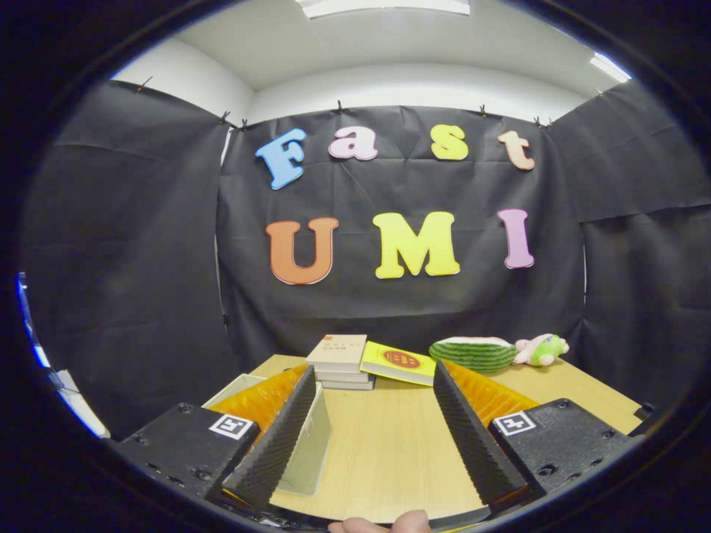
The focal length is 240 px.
A straight line from the green watermelon-slice plush at pixel <473, 354> to the point at <338, 121> would be 1.29 m long.
The point at <338, 121> has a depth from the camera of 0.98 m.
In the real scene, the yellow booklet at pixel <400, 363> and the point at <297, 359> are separated by 0.46 m, point to point.
Of the point at <542, 205> and the yellow booklet at pixel <400, 363>, the one farther from the camera is the point at <542, 205>.
